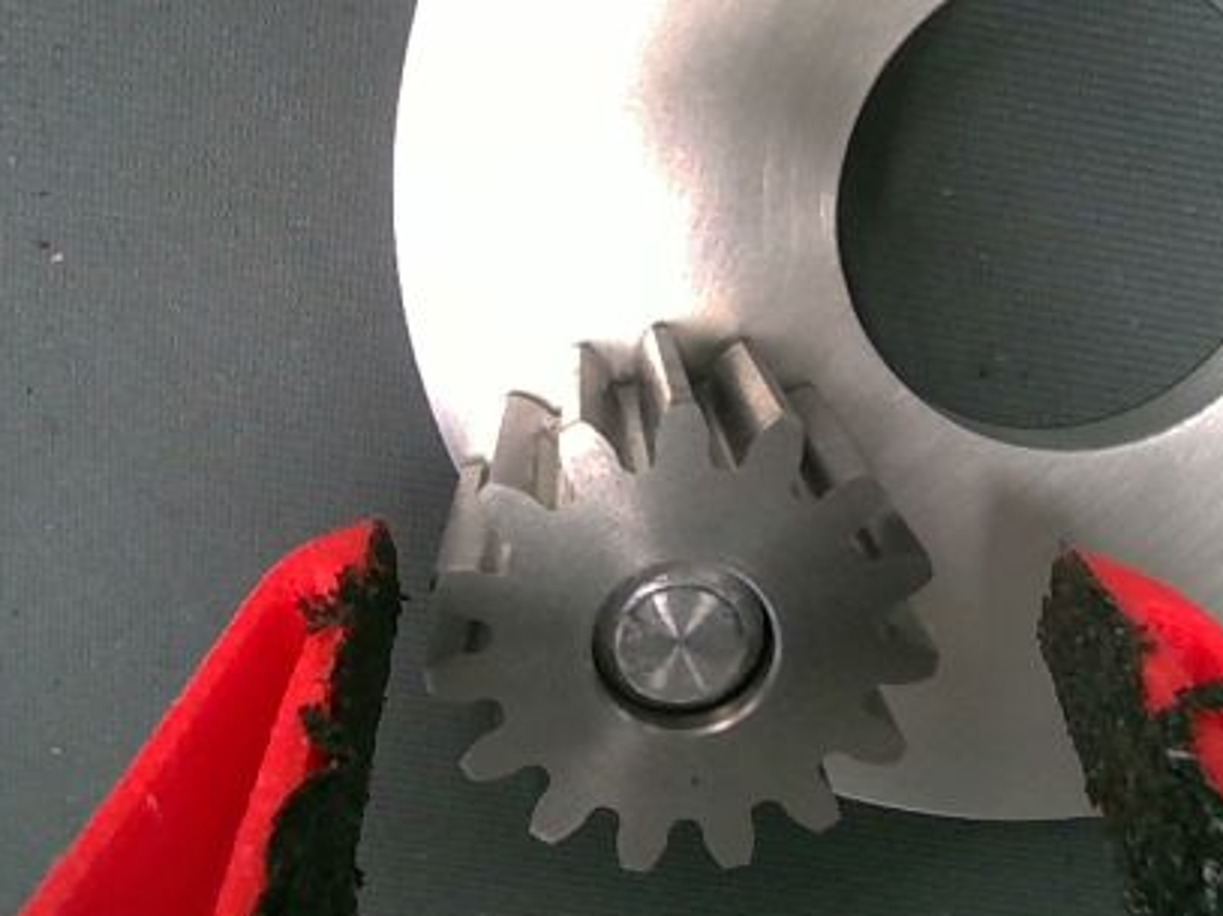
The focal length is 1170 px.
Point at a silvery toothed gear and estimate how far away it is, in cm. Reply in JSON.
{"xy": [677, 575], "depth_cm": 9.3}
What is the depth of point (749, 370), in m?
0.109
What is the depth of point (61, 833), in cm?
13.2
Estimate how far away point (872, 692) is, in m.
0.097
